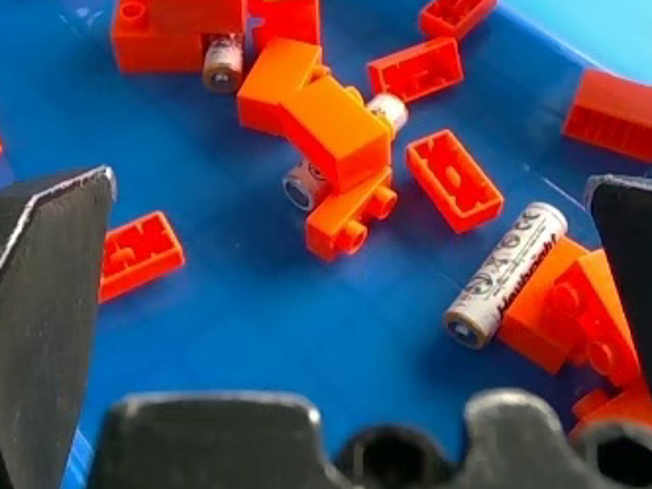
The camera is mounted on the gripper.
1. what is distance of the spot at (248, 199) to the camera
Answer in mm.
Approximately 237 millimetres
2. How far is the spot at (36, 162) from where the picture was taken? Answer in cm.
Approximately 24.4 centimetres
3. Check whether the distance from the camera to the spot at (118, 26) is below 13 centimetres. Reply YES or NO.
NO
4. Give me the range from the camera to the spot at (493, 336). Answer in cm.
Approximately 21.3 centimetres
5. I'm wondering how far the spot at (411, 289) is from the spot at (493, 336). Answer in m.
Approximately 0.026 metres
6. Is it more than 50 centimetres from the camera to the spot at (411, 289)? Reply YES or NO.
NO
